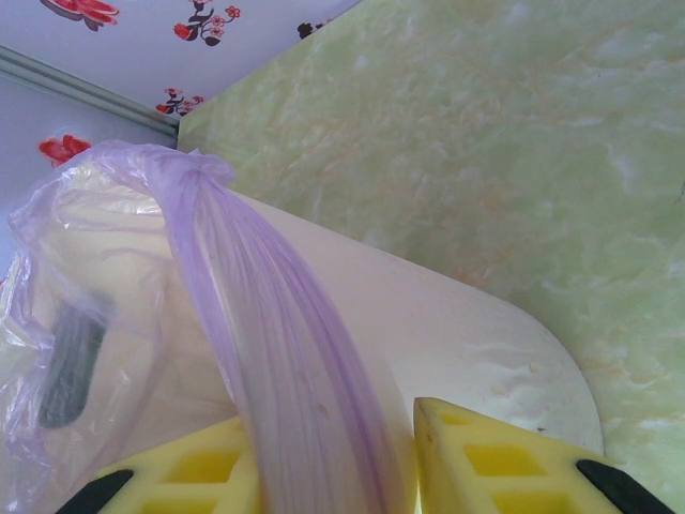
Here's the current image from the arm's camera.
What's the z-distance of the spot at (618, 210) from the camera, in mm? 296
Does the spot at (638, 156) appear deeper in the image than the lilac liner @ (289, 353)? yes
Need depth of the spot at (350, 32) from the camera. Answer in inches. 20.3
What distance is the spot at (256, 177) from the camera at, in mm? 604
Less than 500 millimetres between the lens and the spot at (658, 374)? yes
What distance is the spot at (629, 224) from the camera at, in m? 0.290
